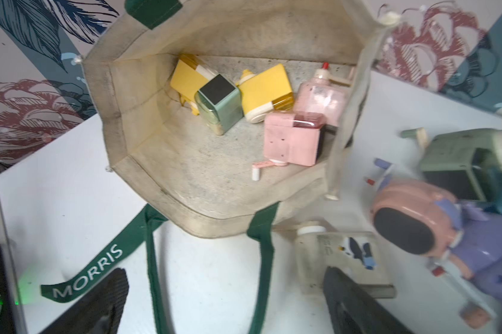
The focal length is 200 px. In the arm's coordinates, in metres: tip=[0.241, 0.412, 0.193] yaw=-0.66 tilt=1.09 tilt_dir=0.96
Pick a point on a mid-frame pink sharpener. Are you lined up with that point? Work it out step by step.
Mid-frame pink sharpener: at (292, 141)
Going straight down, the gripper lands at: (242, 302)
Error right in the image: about 0.079 m
Error up in the image: about 0.172 m
Image right, in the arm's axes = (cos(yaw), sin(yaw)) = (cos(-0.66), sin(-0.66)) = (0.790, -0.613)
Image up, in the arm's axes = (-sin(yaw), cos(yaw)) = (0.613, 0.790)
Move = error right * image right + error up * image up = 0.079 * (0.790, -0.613) + 0.172 * (0.613, 0.790) = (0.168, 0.087) m
New position = tip + move = (0.241, 0.412) + (0.168, 0.087) = (0.409, 0.499) m
Length of the move = sqrt(0.168^2 + 0.087^2) = 0.189 m
Lined up (within 0.02 m)? 0.189 >= 0.02, so no
